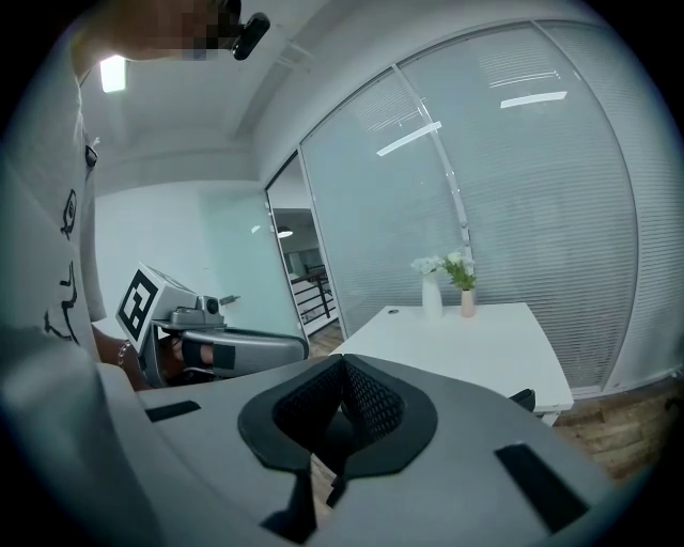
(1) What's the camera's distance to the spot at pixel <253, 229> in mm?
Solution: The camera depth at the spot at pixel <253, 229> is 1720 mm.
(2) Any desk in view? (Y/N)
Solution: Y
